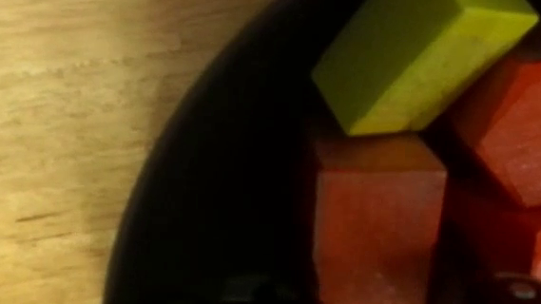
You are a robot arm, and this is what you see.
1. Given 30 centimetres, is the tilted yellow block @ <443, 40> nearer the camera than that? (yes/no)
Yes
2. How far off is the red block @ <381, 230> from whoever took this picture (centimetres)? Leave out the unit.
14.8
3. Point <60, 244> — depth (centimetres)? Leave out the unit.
18.5
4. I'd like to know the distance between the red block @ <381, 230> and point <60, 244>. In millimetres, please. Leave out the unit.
89
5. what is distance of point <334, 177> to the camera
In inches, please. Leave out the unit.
5.6
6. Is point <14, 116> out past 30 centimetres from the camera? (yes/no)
No
